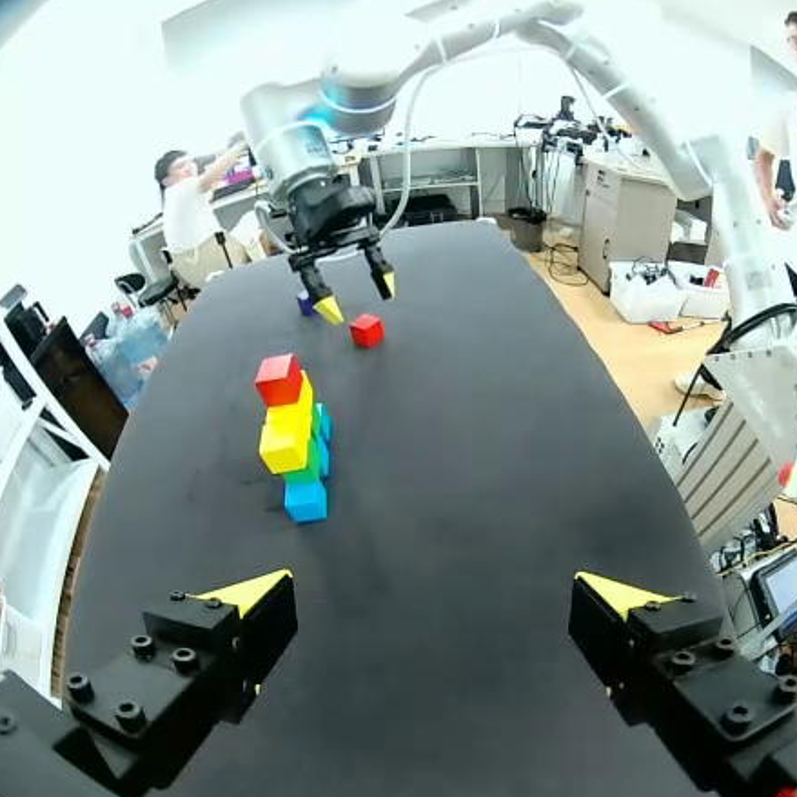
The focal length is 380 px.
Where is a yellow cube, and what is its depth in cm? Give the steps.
Pixel: (282, 447)
Endpoints: (284, 423), (284, 472)
Size in the image = 472 − 423 = 49 px
True size ≈ 3.9 cm
Depth = focal length × true size / size in the image = 380 × 3.9 / 49 = 30.2 cm
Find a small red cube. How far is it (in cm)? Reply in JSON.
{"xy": [367, 331], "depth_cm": 47.5}
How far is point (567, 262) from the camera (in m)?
2.19
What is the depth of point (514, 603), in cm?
27.6
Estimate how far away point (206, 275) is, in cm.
172.3
